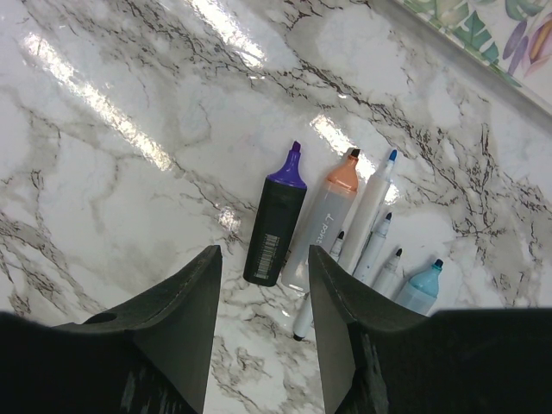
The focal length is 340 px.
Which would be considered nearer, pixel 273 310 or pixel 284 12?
pixel 284 12

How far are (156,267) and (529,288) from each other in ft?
0.896

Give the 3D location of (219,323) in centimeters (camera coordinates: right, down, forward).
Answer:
(-4.4, 8.5, 25.3)

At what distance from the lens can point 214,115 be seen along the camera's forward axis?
0.217m

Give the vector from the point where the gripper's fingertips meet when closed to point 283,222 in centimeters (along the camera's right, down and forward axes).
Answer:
(0.9, -1.1, 7.0)

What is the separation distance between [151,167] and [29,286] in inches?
5.16

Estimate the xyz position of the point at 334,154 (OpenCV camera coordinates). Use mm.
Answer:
(37, -36, 224)

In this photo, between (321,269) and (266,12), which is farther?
(266,12)

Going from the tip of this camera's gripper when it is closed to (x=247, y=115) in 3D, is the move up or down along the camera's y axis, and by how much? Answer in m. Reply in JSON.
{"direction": "up", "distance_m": 0.080}

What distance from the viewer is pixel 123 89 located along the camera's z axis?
0.214 m

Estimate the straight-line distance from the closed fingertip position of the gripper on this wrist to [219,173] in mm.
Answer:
95

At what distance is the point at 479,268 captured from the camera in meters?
0.243

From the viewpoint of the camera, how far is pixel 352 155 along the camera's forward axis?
0.215m

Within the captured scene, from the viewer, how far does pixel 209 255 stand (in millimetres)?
130

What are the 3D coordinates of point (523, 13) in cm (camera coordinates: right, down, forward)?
(14.5, -11.5, 19.8)

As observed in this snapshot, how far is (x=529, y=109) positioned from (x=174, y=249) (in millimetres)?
254

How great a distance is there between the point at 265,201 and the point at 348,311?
0.146 meters

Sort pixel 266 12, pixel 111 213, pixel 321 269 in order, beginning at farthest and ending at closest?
1. pixel 111 213
2. pixel 266 12
3. pixel 321 269

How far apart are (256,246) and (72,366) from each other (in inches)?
7.02

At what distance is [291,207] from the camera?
21.7cm

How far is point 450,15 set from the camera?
7.82 inches

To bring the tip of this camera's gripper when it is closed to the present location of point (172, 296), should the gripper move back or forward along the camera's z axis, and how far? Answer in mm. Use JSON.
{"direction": "back", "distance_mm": 59}

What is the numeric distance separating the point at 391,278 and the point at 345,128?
10.9 cm

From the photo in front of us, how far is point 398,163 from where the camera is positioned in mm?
225

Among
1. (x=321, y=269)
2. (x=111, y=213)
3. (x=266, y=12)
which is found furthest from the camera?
(x=111, y=213)

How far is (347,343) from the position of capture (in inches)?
2.61

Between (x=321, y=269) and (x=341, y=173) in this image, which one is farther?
(x=341, y=173)
